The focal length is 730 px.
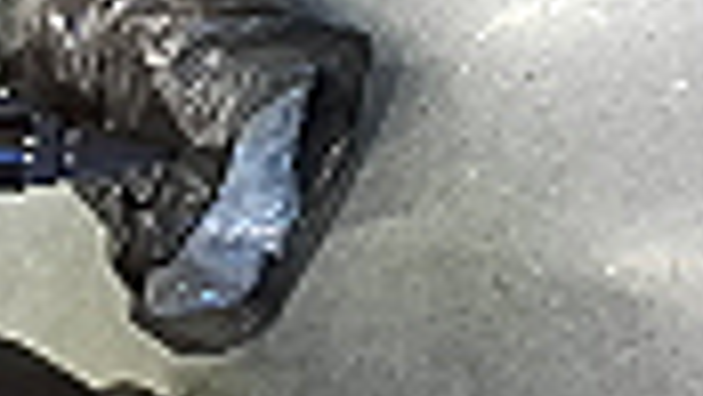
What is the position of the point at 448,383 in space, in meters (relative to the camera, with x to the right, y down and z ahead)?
(0.071, 0.133, 0.529)

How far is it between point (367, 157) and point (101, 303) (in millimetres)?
469

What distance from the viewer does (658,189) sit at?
0.41 metres

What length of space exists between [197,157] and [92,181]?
0.301 ft

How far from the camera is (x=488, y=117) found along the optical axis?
1.635 feet

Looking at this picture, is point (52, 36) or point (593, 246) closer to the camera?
point (593, 246)

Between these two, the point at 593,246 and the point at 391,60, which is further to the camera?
the point at 391,60

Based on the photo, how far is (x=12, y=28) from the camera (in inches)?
24.07

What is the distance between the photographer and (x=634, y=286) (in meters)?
0.42

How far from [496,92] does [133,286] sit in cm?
34.6

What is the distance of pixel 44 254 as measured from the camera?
102.4cm

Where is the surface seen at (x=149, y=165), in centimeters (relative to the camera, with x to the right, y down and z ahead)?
(-14.6, -2.5, 57.3)

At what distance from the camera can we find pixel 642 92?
0.42m

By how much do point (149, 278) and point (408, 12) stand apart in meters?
0.29

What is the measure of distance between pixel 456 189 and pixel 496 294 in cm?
8.0

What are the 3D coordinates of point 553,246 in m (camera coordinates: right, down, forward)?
(0.131, 0.032, 0.464)

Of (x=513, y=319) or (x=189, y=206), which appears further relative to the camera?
(x=189, y=206)

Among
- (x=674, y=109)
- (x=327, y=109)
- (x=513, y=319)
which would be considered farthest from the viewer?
(x=327, y=109)

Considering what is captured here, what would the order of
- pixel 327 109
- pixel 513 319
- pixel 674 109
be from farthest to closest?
1. pixel 327 109
2. pixel 513 319
3. pixel 674 109

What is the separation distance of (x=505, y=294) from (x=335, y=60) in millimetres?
203

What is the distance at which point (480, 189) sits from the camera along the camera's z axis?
505 millimetres

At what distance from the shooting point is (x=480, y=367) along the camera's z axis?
50.8cm

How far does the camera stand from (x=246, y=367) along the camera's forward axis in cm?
70.3
